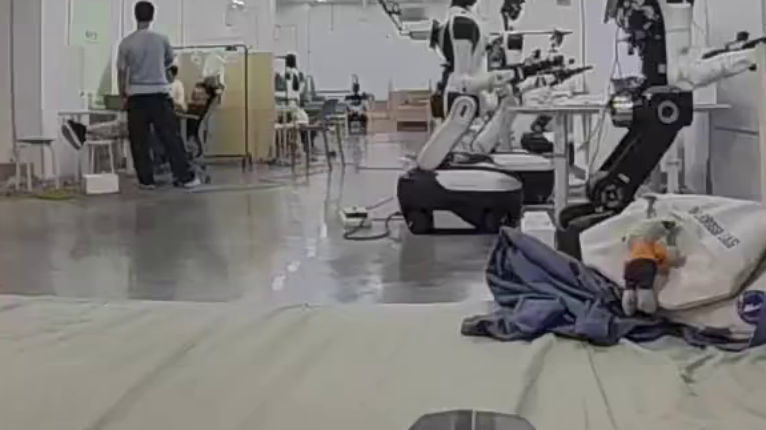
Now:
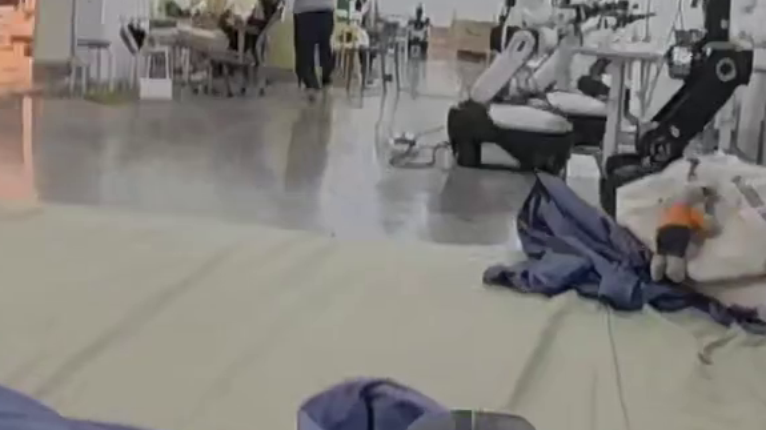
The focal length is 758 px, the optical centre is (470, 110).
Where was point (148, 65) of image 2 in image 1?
[92, 160]
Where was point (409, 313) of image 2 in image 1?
[396, 369]
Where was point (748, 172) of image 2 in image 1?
[704, 203]
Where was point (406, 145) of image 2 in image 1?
[358, 219]
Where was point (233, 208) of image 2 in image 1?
[193, 296]
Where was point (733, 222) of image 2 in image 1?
[696, 251]
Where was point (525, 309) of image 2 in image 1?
[508, 354]
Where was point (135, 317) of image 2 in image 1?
[129, 397]
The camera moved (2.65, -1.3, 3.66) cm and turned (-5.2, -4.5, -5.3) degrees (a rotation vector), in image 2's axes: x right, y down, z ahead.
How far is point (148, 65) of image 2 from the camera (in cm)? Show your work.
In image 1: (92, 160)
Lens distortion: too large to triangulate
Depth: about 657.1 cm
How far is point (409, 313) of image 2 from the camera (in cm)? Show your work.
In image 1: (396, 369)
Lens distortion: too large to triangulate
Depth: about 83.2 cm
